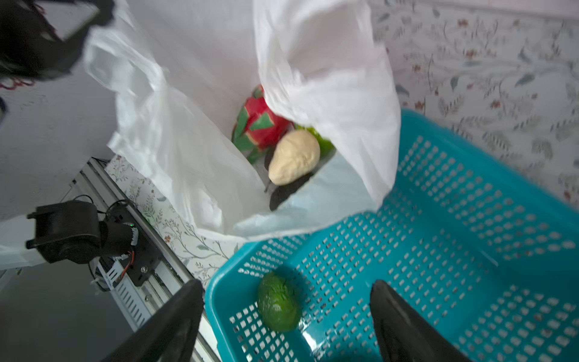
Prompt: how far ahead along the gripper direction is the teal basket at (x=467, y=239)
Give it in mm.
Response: 147 millimetres.

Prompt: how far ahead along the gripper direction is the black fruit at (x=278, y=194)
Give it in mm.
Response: 217 millimetres.

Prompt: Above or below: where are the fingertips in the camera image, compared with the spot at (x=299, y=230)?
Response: Below.

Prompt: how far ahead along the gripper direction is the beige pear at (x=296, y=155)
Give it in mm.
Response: 210 millimetres.

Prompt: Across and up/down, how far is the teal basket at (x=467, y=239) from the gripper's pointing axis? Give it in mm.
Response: Right 249 millimetres, down 110 millimetres.

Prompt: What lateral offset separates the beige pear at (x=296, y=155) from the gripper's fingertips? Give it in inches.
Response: Right 0.6 inches.

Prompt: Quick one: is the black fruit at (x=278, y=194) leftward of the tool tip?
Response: Yes.

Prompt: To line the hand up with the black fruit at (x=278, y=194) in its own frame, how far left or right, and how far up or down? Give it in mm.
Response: Left 11 millimetres, down 83 millimetres.

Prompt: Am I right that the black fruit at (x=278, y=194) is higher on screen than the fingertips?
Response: Yes.

